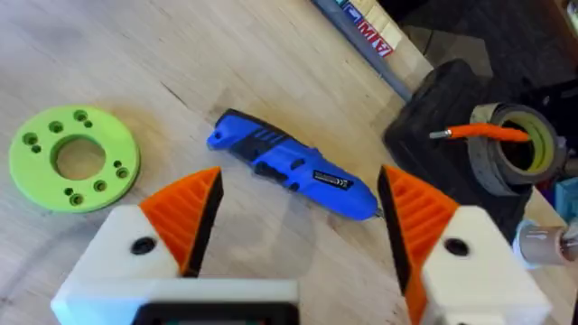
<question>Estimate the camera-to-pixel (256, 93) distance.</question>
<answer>37 centimetres</answer>
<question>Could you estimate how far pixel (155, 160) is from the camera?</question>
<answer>31 centimetres</answer>
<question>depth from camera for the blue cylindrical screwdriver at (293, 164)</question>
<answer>33 centimetres</answer>
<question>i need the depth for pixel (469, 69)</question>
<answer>46 centimetres</answer>
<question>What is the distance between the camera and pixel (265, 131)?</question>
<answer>33 centimetres</answer>
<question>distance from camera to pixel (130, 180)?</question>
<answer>28 centimetres</answer>
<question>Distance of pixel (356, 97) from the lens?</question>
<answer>44 centimetres</answer>
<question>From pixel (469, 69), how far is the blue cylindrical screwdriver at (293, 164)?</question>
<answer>31 centimetres</answer>
